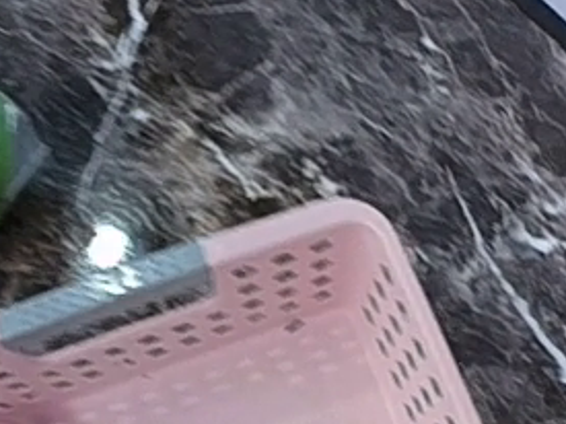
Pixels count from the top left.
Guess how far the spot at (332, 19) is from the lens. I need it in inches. About 15.6 inches
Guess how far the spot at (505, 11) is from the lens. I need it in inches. About 15.7 inches
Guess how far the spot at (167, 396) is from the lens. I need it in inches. About 11.8 inches
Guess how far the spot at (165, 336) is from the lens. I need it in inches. About 10.9 inches
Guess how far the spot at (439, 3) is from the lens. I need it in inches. About 15.8 inches
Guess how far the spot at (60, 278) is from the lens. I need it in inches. About 13.0 inches
